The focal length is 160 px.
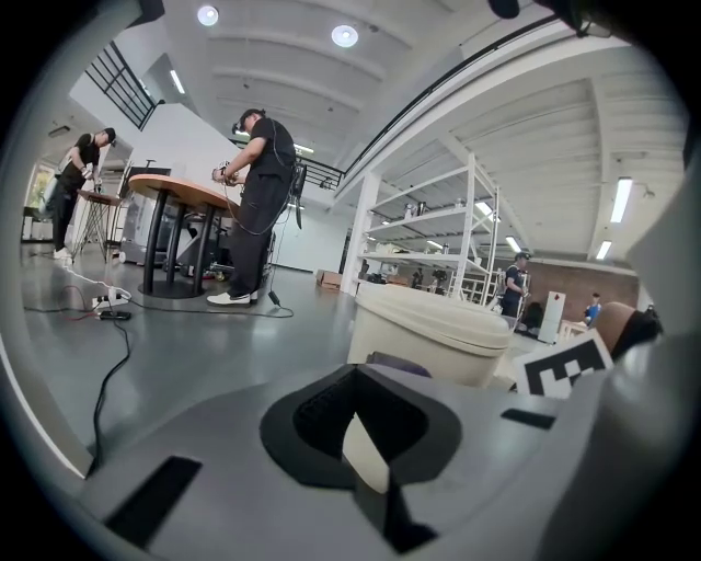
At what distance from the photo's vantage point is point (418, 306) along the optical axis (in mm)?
203

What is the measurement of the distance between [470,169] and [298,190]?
1449mm

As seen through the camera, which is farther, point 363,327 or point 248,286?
point 248,286

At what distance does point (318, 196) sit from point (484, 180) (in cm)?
436.6

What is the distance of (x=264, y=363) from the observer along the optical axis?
0.58m

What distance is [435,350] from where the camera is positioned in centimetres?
17.8

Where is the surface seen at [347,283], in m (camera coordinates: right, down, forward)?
(-0.046, 0.026, 2.829)

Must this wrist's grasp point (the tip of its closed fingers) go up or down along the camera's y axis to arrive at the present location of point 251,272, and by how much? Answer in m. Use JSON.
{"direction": "up", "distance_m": 0.118}

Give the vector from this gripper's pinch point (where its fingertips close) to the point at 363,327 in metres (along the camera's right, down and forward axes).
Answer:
(0.015, 0.028, 0.179)

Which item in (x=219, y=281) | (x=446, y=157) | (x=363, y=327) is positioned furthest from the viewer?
(x=446, y=157)

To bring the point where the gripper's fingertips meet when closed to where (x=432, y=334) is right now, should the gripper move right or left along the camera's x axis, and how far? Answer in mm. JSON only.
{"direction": "right", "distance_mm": 87}

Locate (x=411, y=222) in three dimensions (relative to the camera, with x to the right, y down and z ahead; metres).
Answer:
(0.695, -0.673, 1.763)

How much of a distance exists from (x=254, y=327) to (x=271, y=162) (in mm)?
1072

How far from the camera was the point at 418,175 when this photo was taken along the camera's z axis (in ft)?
9.06

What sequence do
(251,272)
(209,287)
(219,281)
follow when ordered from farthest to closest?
(219,281) → (209,287) → (251,272)

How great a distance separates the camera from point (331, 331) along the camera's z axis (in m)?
1.11

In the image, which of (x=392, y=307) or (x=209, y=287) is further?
(x=209, y=287)

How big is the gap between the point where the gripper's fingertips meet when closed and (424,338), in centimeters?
11.7

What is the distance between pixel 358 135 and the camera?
4.55m

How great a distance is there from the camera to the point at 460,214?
3.921 feet

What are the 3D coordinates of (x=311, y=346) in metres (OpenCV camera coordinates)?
(-0.206, 0.347, 0.833)

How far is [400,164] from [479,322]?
338.3 centimetres

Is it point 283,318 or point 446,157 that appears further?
point 446,157

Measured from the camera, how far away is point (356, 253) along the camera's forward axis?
2.77 m

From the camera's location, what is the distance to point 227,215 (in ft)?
4.16

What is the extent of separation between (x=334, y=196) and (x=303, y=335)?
4.76m

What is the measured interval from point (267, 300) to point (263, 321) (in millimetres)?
501
